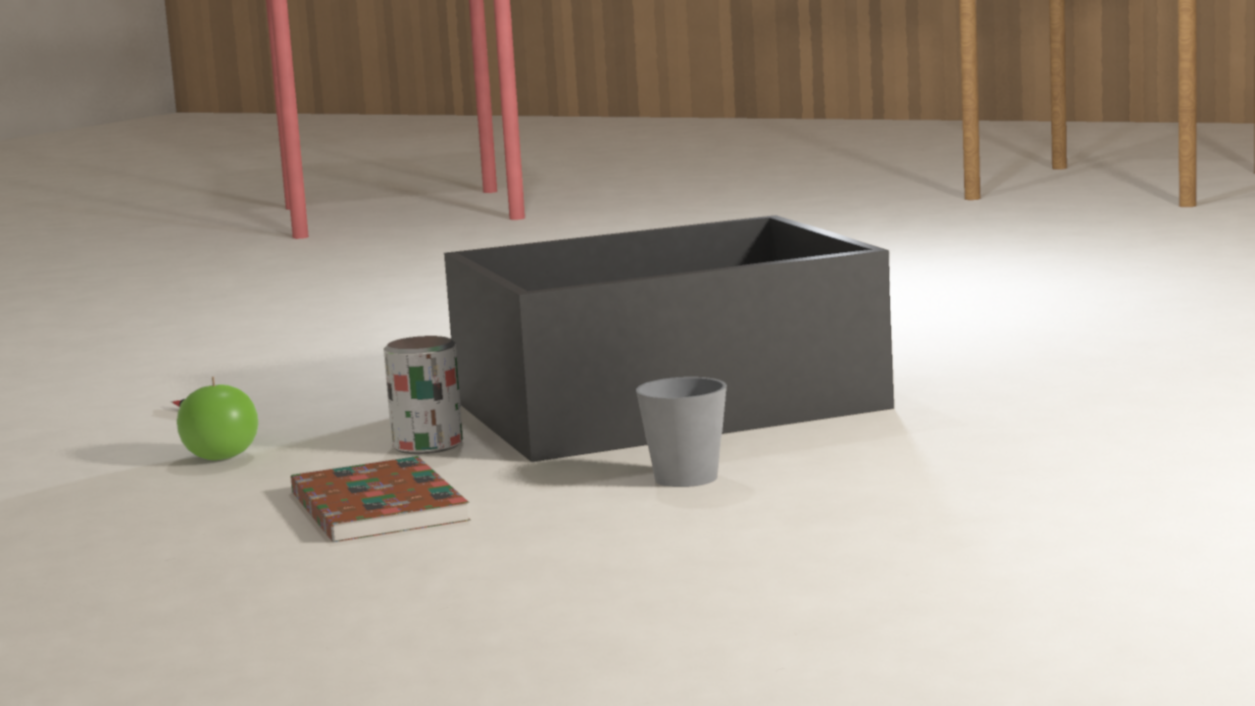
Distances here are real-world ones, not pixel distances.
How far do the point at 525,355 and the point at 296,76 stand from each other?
400.3 centimetres

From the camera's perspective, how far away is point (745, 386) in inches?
84.34

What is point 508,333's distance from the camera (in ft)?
6.897

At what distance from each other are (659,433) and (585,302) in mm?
187

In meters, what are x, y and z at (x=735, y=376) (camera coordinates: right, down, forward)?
(0.111, 0.024, 2.136)

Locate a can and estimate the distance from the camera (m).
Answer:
(423, 394), 2.120 m

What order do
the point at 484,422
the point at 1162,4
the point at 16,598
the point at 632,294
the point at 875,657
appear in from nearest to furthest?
the point at 875,657 → the point at 16,598 → the point at 632,294 → the point at 484,422 → the point at 1162,4

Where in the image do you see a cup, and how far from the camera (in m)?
(683, 428), 1.939 m

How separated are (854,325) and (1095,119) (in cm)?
259.6

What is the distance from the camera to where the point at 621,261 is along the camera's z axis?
238.0cm

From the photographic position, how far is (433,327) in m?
2.784

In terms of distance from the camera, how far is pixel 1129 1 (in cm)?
449.6

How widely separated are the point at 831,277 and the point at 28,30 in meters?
4.102

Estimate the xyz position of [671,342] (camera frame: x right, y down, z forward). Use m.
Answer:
(0.044, -0.010, 2.106)

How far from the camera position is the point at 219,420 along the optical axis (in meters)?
2.123

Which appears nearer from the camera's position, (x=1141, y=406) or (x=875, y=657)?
(x=875, y=657)

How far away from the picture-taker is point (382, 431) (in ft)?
7.345

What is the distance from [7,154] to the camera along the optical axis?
530.4 centimetres
